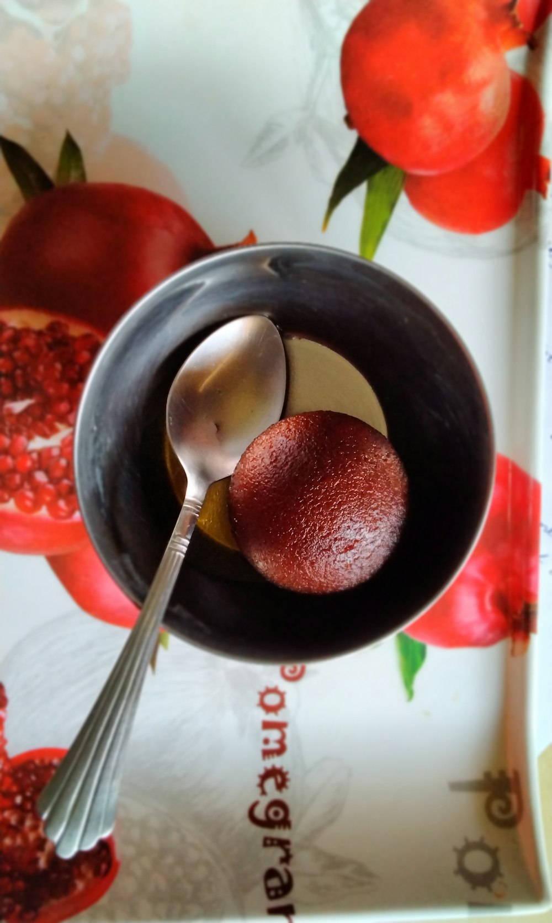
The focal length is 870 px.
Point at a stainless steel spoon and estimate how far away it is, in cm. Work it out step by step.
Pixel: (208, 456)
Edge pixels: (60, 855), (256, 316)
Apparent span = sqrt((256 - 60)^2 + (855 - 316)^2) = 574 px
Actual span ≈ 15.9 cm
Distance = focal length * actual span / apparent span = 870 * 15.9 / 574 = 24.1 cm
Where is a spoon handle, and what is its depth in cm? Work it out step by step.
Pixel: (112, 717)
Edge pixels: (60, 855), (204, 490)
Apparent span = sqrt((204 - 60)^2 + (855 - 490)^2) = 392 px
Actual span ≈ 9.0 cm
Distance = focal length * actual span / apparent span = 870 * 9.0 / 392 = 20.0 cm
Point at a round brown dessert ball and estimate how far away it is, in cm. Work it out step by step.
Pixel: (318, 501)
Edge pixels: (276, 582), (361, 420)
Apparent span = sqrt((361 - 276)^2 + (582 - 420)^2) = 183 px
Actual span ≈ 5.1 cm
Distance = focal length * actual span / apparent span = 870 * 5.1 / 183 = 24.2 cm
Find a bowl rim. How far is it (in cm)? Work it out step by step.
Pixel: (277, 252)
Edge pixels: (115, 326), (491, 492)
Apparent span = sqrt((491 - 115)^2 + (492 - 326)^2) = 411 px
Actual span ≈ 10.2 cm
Distance = focal length * actual span / apparent span = 870 * 10.2 / 411 = 21.6 cm
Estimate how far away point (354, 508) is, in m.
0.235
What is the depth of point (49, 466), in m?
0.264
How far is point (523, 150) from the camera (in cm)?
27.0
